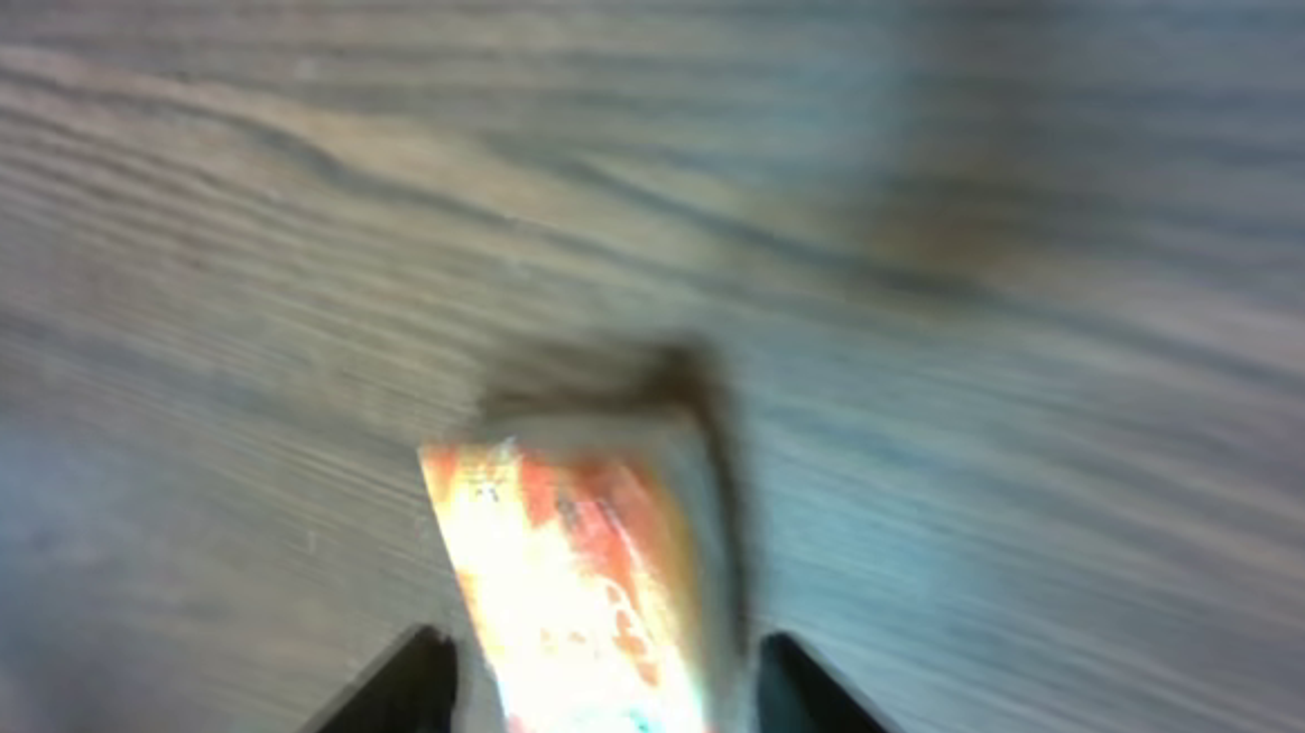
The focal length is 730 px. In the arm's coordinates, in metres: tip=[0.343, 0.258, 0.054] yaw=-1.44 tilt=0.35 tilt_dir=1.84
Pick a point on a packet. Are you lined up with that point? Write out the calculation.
Packet: at (588, 592)
Spot straight below the gripper: (708, 483)
Gap right in the picture: about -0.016 m
Gap up in the picture: about -0.015 m
Picture right, in the arm's axes = (cos(yaw), sin(yaw)) = (cos(-1.44), sin(-1.44)) = (0.130, -0.991)
Picture up, in the arm's axes = (-sin(yaw), cos(yaw)) = (0.991, 0.130)
Move = gap right * picture right + gap up * picture up = -0.016 * (0.130, -0.991) + (-0.015) * (0.991, 0.130) = (-0.017, 0.014) m
Goal = tip + move = (0.343, 0.258) + (-0.017, 0.014) = (0.326, 0.272) m
Distance to move = sqrt((-0.017)^2 + 0.014^2) = 0.022 m
Lined up (within 0.02 m)? 0.022 >= 0.02, so no
